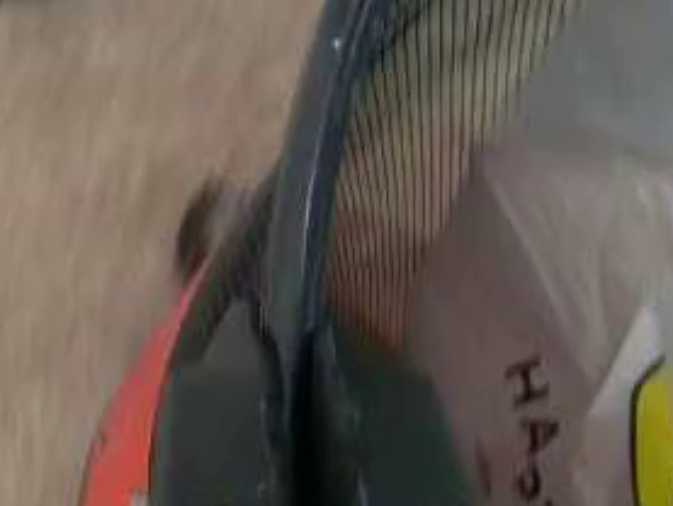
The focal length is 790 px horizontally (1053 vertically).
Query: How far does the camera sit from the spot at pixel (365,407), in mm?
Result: roughly 112 mm
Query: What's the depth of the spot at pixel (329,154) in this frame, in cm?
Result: roughly 13.3 cm
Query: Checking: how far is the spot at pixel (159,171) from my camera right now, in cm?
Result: roughly 42.8 cm
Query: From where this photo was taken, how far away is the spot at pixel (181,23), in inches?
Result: roughly 17.9 in
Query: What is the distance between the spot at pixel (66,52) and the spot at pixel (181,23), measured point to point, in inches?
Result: roughly 2.7 in
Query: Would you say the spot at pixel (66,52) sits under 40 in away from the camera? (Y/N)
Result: Y
